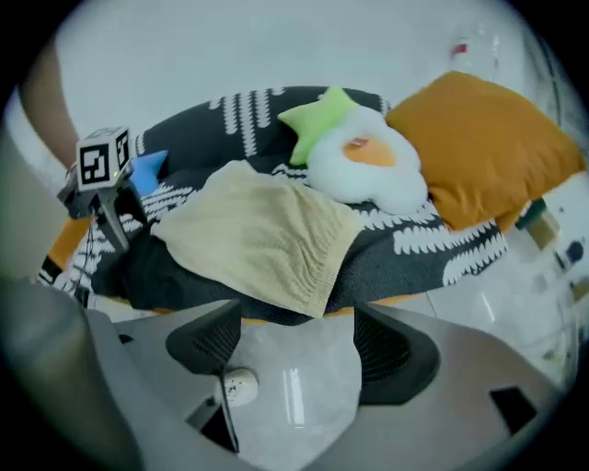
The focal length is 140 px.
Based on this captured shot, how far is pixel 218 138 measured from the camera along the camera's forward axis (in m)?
0.467

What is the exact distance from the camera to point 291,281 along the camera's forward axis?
0.528ft

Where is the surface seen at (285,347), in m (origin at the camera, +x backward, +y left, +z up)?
(-0.390, 0.033, -0.376)

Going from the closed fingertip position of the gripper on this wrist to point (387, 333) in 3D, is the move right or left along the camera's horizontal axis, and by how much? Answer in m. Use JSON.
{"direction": "right", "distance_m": 0.048}

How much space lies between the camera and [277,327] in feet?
1.424

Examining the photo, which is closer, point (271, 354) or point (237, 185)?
point (237, 185)

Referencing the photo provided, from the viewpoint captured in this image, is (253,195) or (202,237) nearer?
(202,237)

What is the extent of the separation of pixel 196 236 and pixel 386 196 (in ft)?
1.088

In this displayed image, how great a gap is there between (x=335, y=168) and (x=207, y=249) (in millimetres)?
261

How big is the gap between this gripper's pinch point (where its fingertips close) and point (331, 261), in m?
0.084

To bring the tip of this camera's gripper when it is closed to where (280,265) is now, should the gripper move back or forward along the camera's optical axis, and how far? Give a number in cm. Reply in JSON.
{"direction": "forward", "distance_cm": 6.3}

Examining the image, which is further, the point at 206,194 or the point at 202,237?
the point at 206,194

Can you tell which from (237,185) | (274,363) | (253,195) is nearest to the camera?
(253,195)

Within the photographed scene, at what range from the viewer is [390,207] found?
21.1cm

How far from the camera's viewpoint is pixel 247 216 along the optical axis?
21.8cm

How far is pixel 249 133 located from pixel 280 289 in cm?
58.9

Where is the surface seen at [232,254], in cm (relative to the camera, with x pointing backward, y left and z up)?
(-18.1, 8.7, -2.7)

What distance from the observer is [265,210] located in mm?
218

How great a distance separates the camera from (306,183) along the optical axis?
0.310 m

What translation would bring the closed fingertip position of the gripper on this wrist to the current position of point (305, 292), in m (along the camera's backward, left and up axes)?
(-0.049, -0.018, -0.014)

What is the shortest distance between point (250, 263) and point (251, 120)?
22.43 inches

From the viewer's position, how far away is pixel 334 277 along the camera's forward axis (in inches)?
6.36

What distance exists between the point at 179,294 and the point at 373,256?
29.3 centimetres

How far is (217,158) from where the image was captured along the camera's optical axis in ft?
1.668

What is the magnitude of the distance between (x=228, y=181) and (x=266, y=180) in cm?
10.8

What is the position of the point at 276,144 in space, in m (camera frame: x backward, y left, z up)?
(-0.503, 0.077, 0.364)

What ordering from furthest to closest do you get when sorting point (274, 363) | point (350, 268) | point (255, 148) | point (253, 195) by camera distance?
point (255, 148), point (274, 363), point (253, 195), point (350, 268)
